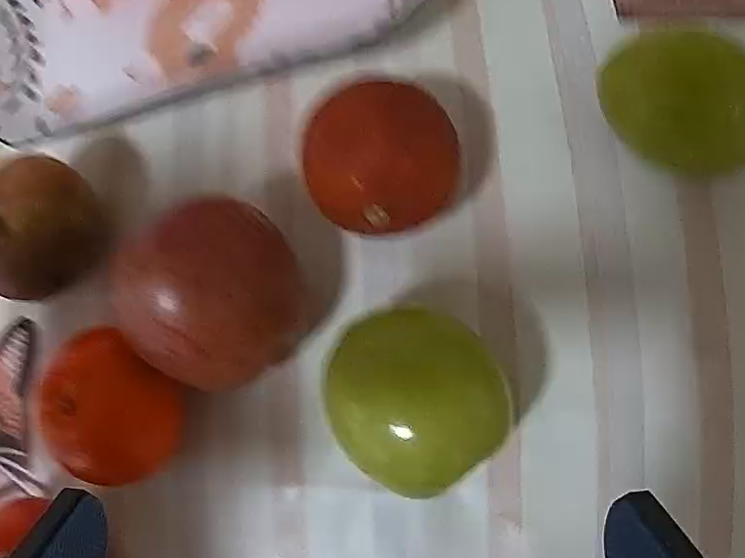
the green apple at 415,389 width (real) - 5.1 centimetres
